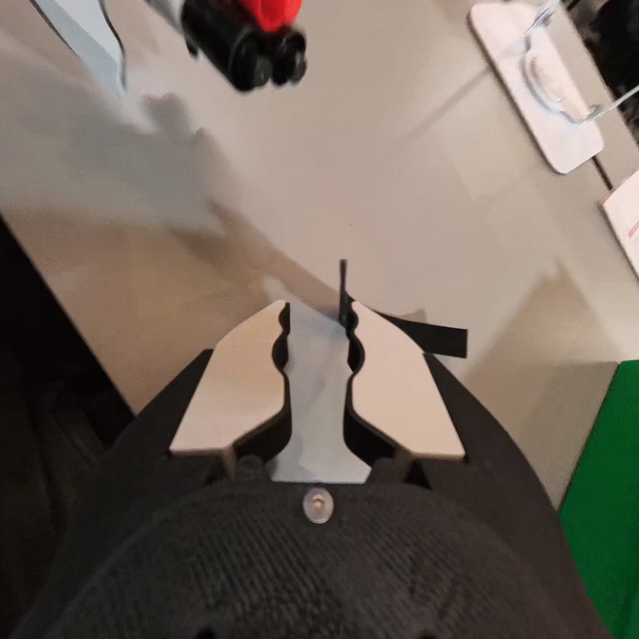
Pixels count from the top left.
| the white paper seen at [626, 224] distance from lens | 36.6 centimeters. |
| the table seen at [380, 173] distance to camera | 21.7 centimeters. |
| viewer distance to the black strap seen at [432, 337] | 19.4 centimeters. |
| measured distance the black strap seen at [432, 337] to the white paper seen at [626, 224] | 40.4 centimeters. |
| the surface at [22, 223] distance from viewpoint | 12.5 centimeters. |
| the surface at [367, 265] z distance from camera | 19.6 centimeters. |
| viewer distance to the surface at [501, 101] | 30.8 centimeters. |
